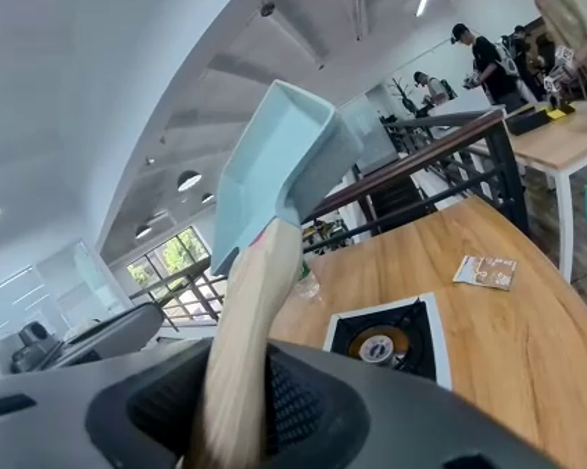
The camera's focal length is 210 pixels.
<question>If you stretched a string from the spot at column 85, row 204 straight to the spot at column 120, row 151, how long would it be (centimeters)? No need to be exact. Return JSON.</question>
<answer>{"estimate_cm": 181}</answer>
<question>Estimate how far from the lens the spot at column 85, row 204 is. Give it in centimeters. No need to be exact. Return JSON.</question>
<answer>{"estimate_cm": 219}</answer>
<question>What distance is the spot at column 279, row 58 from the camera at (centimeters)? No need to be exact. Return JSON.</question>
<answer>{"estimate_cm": 389}</answer>
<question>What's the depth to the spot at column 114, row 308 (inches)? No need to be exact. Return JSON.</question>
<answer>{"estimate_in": 100}</answer>
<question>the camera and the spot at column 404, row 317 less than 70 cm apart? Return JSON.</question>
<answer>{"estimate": true}</answer>
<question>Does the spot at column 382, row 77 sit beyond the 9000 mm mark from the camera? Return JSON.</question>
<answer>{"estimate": false}</answer>
